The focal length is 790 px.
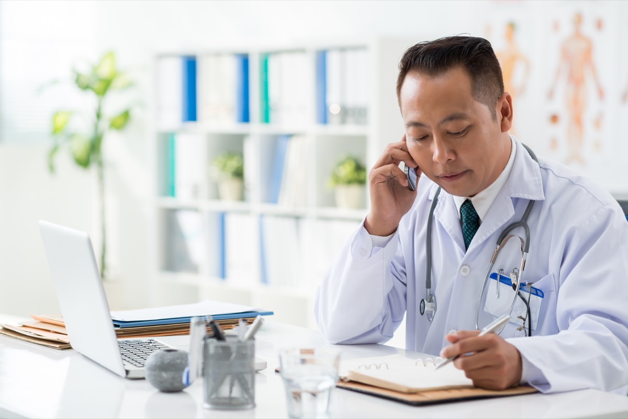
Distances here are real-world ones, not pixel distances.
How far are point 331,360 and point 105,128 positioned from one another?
4.17 m

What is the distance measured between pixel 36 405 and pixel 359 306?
29.4 inches

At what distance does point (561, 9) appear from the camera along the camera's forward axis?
3.31 m

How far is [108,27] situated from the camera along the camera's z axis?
498 centimetres

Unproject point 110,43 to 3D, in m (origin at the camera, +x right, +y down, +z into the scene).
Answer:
(-1.28, -1.04, 5.00)

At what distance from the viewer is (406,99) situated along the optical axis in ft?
5.59

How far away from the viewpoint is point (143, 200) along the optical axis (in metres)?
4.97

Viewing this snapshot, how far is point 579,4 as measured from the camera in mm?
3268

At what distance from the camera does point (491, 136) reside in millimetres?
1694

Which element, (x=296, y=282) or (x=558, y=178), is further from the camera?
(x=296, y=282)

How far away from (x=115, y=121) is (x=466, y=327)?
11.1ft

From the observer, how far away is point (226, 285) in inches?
162

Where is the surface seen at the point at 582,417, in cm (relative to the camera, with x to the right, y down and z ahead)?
(39, 30, 116)

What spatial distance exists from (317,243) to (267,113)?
0.69 m

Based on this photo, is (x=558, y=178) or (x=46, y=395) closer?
(x=46, y=395)

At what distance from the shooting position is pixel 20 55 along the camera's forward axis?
15.4 ft

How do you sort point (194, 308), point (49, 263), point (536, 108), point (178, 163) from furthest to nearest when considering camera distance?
point (178, 163)
point (536, 108)
point (194, 308)
point (49, 263)

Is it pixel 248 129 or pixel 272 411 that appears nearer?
pixel 272 411

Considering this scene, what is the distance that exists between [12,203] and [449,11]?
2682 mm

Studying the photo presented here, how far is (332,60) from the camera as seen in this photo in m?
3.65

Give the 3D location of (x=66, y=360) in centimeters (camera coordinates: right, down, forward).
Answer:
(-48, 29, 154)

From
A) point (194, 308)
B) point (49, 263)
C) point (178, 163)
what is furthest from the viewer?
point (178, 163)

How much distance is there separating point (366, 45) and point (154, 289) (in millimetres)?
1847
